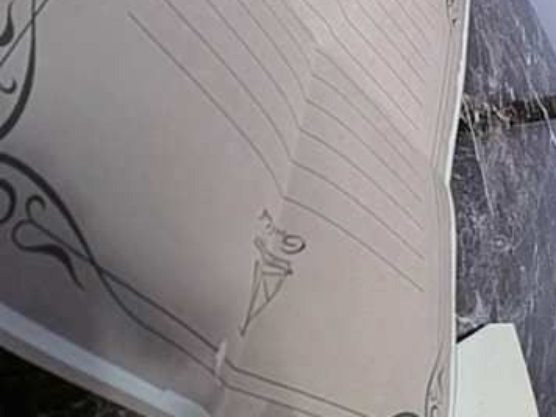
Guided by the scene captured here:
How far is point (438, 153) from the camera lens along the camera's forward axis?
219mm

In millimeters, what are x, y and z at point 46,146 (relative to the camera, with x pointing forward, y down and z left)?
(75, -9, 35)

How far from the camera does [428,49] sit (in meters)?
0.228

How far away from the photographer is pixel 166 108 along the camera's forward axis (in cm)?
10.3

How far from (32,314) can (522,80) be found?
44.9cm

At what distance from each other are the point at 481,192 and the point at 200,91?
23.1 centimetres

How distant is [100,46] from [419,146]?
0.488 ft

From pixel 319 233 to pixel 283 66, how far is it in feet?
0.155

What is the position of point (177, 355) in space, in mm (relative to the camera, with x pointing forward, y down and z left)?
(93, 27, 18)

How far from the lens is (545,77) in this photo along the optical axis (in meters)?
0.533

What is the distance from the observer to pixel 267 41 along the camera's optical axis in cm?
14.2

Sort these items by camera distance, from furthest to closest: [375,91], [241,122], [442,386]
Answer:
[375,91]
[442,386]
[241,122]

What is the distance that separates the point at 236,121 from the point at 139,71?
0.103 ft

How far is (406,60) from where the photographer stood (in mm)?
213

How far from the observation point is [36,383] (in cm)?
9.2

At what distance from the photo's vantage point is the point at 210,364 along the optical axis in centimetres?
10.2

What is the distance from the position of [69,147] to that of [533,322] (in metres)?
0.421

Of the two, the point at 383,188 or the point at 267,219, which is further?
the point at 383,188

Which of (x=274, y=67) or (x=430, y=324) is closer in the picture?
(x=274, y=67)

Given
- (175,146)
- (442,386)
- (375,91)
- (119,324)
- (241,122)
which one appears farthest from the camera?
(375,91)

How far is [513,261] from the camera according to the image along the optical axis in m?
0.351

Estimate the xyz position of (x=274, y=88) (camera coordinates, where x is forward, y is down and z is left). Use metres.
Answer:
(0.140, -0.032, 0.001)

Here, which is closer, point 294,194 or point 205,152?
point 205,152
